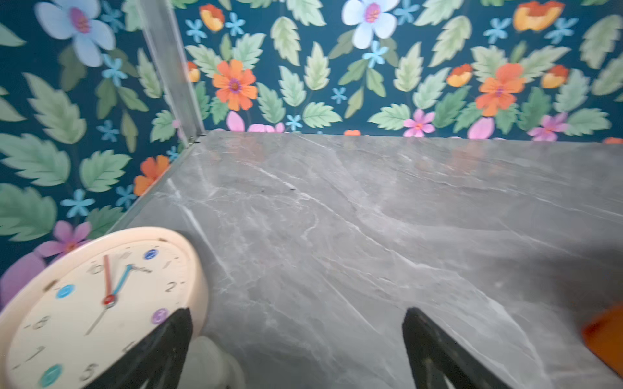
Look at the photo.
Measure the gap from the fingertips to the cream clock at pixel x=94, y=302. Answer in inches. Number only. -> 7
